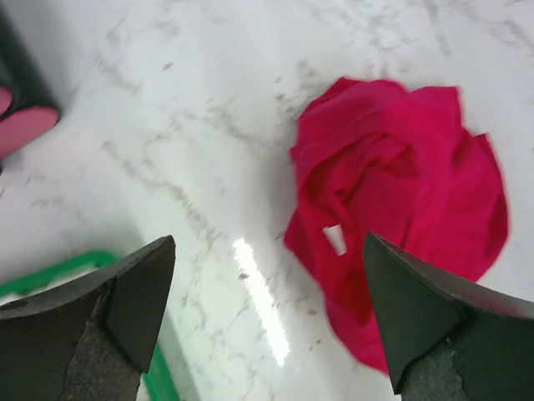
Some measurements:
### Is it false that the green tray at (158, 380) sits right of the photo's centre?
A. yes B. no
A

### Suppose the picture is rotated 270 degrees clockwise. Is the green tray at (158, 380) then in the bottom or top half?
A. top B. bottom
B

